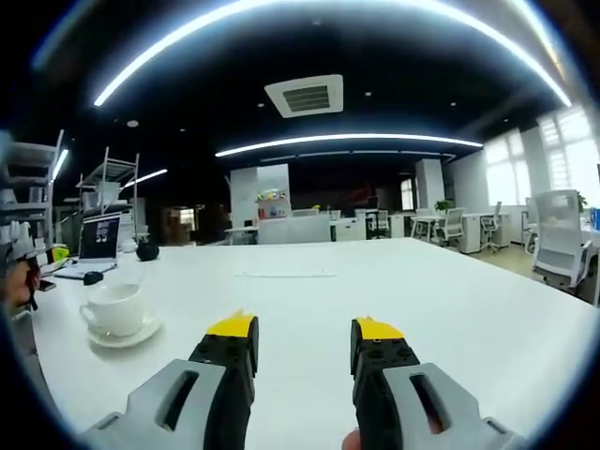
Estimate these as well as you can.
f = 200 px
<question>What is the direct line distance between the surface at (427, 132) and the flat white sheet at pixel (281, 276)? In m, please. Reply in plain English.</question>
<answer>My estimate is 4.28 m.</answer>
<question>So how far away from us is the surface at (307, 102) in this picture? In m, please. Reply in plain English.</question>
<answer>About 2.33 m.</answer>
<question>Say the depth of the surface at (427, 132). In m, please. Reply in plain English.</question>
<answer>The depth is 3.17 m.</answer>
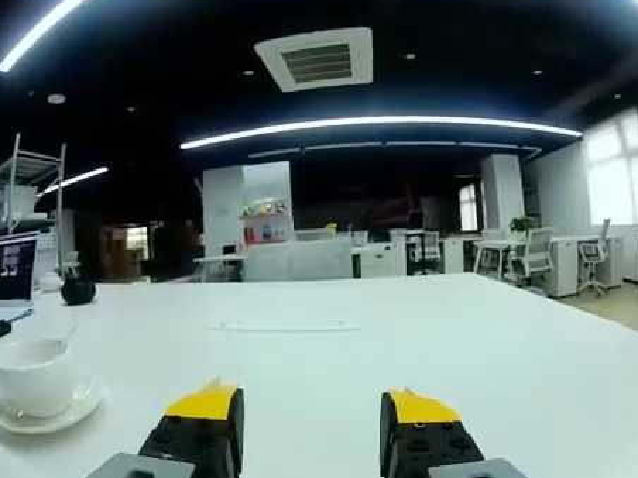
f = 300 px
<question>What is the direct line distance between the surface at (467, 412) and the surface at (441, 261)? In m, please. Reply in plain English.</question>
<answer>My estimate is 5.31 m.</answer>
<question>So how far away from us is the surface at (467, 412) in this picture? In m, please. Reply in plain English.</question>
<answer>About 0.22 m.</answer>
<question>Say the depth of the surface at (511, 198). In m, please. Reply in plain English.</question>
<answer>The depth is 4.84 m.</answer>
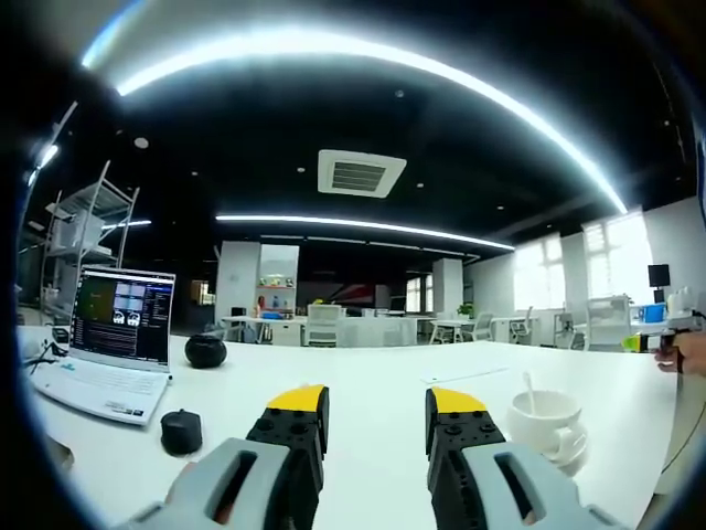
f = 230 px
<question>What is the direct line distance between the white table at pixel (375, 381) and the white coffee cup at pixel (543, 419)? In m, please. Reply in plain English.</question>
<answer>My estimate is 0.47 m.</answer>
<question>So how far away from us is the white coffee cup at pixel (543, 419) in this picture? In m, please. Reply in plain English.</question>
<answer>About 0.16 m.</answer>
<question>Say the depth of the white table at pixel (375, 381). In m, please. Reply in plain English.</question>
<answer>The depth is 0.58 m.</answer>
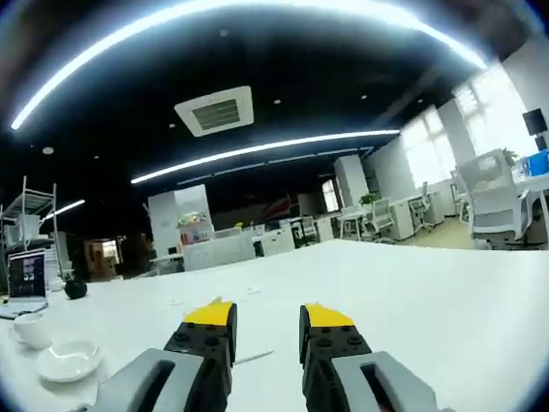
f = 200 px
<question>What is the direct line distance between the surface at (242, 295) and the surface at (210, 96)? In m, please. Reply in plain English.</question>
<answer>My estimate is 2.22 m.</answer>
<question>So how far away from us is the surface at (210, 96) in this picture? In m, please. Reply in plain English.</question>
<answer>About 2.02 m.</answer>
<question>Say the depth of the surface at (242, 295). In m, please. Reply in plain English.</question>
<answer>The depth is 0.51 m.</answer>
